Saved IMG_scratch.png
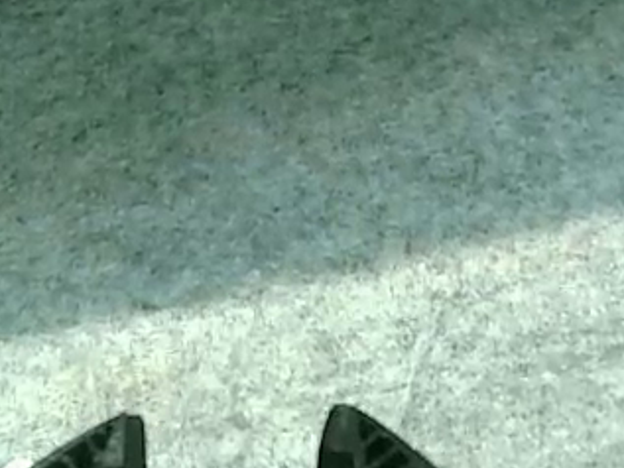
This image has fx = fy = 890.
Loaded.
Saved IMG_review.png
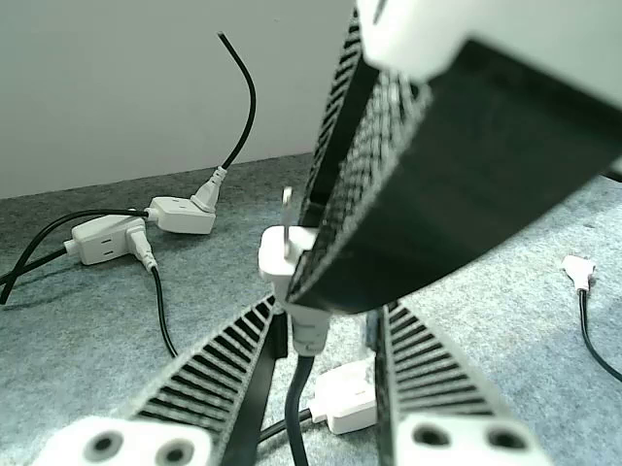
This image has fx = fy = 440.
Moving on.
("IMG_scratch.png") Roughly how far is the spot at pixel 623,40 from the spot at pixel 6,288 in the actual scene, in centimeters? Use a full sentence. Going straight from the spot at pixel 623,40 to the spot at pixel 6,288 covers 17 cm.
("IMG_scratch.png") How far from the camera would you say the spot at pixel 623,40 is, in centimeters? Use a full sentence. The scene depth at the spot at pixel 623,40 is 24 cm.
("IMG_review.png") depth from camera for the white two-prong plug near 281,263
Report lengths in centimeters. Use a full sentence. The distance between the lens and the white two-prong plug near 281,263 is 10 cm.
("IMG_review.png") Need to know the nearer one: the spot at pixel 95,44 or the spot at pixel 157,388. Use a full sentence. Checking the spot at pixel 95,44 against the spot at pixel 157,388, the one with less depth is the spot at pixel 157,388.
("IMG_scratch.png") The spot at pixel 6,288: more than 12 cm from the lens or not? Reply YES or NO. YES
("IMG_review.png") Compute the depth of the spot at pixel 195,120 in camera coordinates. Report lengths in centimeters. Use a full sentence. Along the camera's viewing axis, the spot at pixel 195,120 is 47 cm out.
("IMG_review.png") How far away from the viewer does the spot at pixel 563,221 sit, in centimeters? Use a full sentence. The camera is separated from the spot at pixel 563,221 by 47 cm.
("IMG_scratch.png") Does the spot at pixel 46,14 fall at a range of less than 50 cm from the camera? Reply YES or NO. YES
